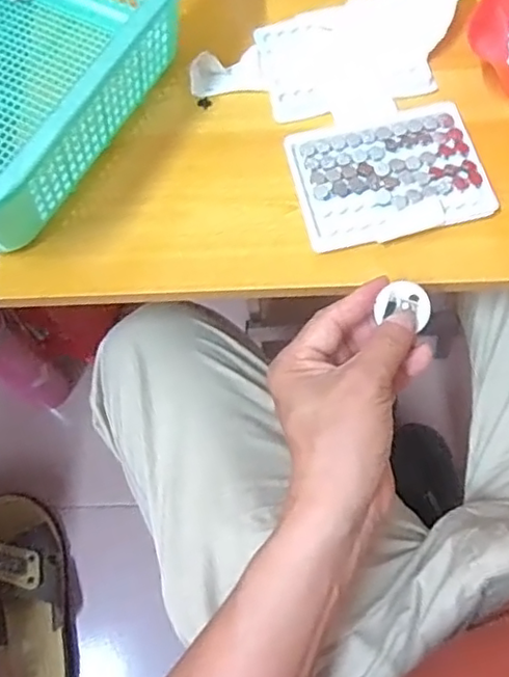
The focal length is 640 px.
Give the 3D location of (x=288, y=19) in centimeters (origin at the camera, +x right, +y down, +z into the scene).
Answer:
(2.8, -26.4, 52.2)

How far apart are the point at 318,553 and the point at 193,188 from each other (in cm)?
28.1

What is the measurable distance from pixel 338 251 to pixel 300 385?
0.448ft

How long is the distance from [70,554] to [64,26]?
656 millimetres

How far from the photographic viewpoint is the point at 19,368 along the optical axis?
32.81 inches

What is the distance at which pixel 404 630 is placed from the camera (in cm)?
39.3

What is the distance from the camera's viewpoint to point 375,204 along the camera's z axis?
1.477ft

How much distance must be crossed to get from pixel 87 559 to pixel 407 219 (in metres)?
0.678

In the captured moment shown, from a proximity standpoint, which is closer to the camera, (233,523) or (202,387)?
(233,523)

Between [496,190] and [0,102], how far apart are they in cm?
40.6

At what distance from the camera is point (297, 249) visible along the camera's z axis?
1.478 ft

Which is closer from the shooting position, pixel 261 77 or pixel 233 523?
pixel 233 523

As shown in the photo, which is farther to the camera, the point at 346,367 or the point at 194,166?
the point at 194,166

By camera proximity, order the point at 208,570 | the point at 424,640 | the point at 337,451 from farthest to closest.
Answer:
the point at 208,570 > the point at 424,640 > the point at 337,451

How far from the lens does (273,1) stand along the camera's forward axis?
0.542 metres

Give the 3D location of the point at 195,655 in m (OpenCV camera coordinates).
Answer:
(-0.029, 0.158, 0.325)

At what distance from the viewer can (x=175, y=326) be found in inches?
21.08

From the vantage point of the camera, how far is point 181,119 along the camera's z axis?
502 millimetres

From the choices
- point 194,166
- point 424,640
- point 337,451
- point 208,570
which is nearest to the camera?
point 337,451

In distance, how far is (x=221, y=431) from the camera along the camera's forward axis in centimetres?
48.7

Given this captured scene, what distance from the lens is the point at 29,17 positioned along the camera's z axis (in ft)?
1.813

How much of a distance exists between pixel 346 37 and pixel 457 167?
0.151m

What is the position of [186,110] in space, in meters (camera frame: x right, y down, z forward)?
(-0.054, -0.181, 0.504)
